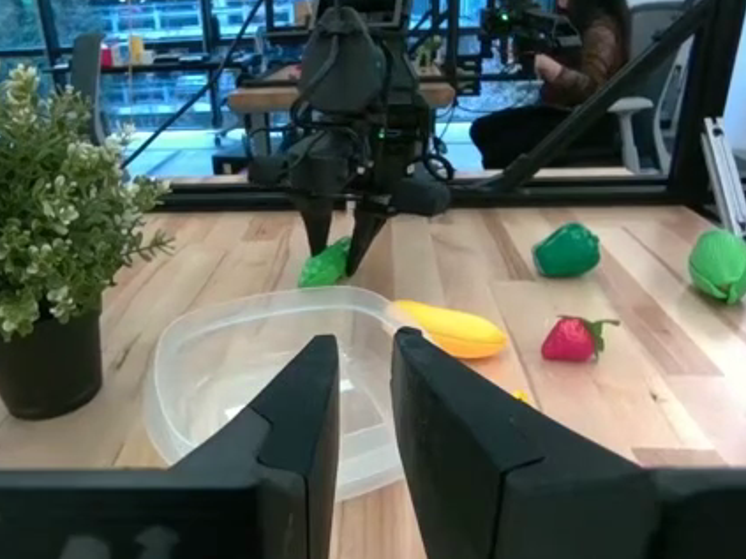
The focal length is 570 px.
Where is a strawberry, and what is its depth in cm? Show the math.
Location: (574, 342)
Edge pixels: (577, 363), (581, 319)
Span in pixels = √((581 - 577)² + (363 - 319)²) = 44 px
Physical span ≈ 3.2 cm
Distance from the camera = focal length · physical span / span in pixels = 570 · 3.2 / 44 = 41.5 cm
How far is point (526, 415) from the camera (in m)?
0.071
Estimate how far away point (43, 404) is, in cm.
38.3
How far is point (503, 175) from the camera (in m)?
0.736
